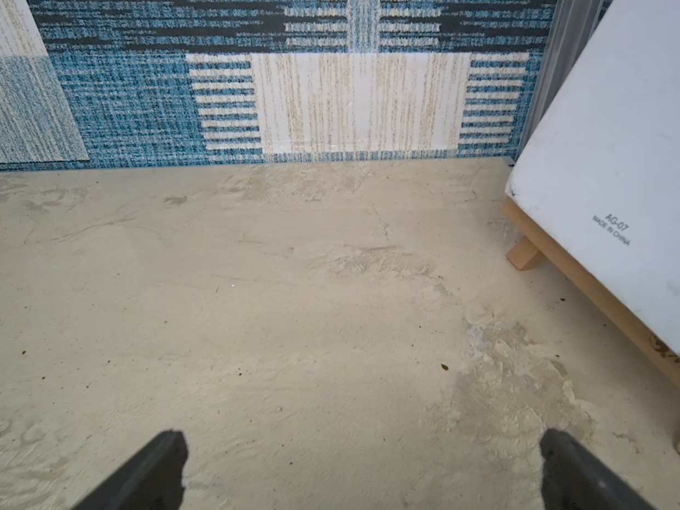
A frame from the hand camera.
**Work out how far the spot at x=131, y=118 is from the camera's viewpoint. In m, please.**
0.452 m

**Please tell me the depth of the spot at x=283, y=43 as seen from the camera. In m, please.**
0.412 m

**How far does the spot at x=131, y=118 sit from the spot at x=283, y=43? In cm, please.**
20.0 cm

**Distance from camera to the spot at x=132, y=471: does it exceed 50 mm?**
Yes

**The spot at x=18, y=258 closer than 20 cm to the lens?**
No

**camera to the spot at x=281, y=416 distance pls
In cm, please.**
21.7 cm

